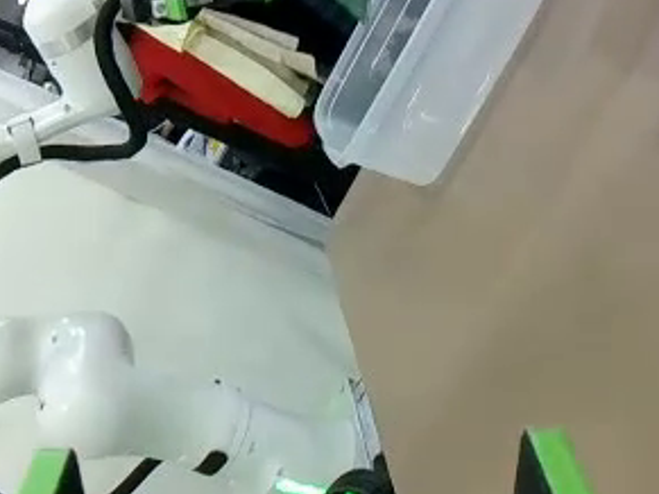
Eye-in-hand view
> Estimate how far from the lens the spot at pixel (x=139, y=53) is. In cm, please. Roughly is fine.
201 cm.
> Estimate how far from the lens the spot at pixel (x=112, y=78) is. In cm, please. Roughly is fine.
82 cm.
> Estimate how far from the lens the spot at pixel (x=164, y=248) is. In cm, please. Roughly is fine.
197 cm.
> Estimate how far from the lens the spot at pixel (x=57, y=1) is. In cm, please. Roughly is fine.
86 cm.
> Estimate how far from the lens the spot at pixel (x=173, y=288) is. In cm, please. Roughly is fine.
200 cm.
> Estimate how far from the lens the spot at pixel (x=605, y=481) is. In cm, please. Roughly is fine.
41 cm.
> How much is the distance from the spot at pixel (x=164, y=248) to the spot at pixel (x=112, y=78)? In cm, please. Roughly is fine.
119 cm.
